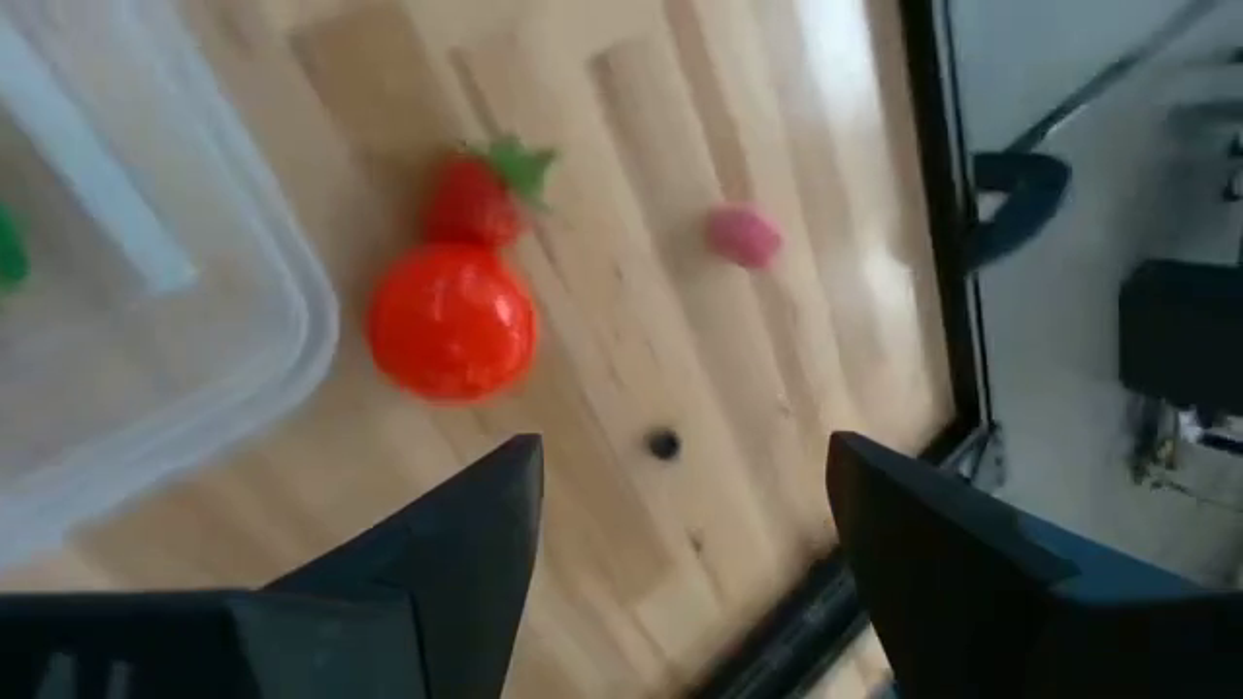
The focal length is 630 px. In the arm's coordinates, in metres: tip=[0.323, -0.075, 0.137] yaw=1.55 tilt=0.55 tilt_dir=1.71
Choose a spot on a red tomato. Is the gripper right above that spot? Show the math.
Red tomato: at (451, 321)
Spot straight below the gripper: (489, 327)
Error right in the picture ≈ -0.011 m
Error up in the picture ≈ 0.003 m
Picture right, in the arm's axes = (cos(yaw), sin(yaw)) = (cos(1.55), sin(1.55)) = (0.021, 1.000)
Picture up, in the arm's axes = (-sin(yaw), cos(yaw)) = (-1.000, 0.021)
Move = error right * picture right + error up * picture up = -0.011 * (0.021, 1.000) + 0.003 * (-1.000, 0.021) = (-0.003, -0.011) m
Target = tip + move = (0.323, -0.075) + (-0.003, -0.011) = (0.320, -0.086) m
Length of the move = sqrt((-0.003)^2 + (-0.011)^2) = 0.011 m
Lined up (within 0.02 m)? 0.011 < 0.02, so yes
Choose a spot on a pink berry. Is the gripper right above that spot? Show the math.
Pink berry: at (742, 239)
Spot straight below the gripper: (489, 327)
Error right in the picture ≈ 0.127 m
Error up in the picture ≈ 0.020 m
Picture right, in the arm's axes = (cos(yaw), sin(yaw)) = (cos(1.55), sin(1.55)) = (0.021, 1.000)
Picture up, in the arm's axes = (-sin(yaw), cos(yaw)) = (-1.000, 0.021)
Move = error right * picture right + error up * picture up = 0.127 * (0.021, 1.000) + 0.020 * (-1.000, 0.021) = (-0.017, 0.127) m
Target = tip + move = (0.323, -0.075) + (-0.017, 0.127) = (0.306, 0.052) m
Length of the move = sqrt((-0.017)^2 + 0.127^2) = 0.128 m
Lined up (within 0.02 m)? 0.128 >= 0.02, so no
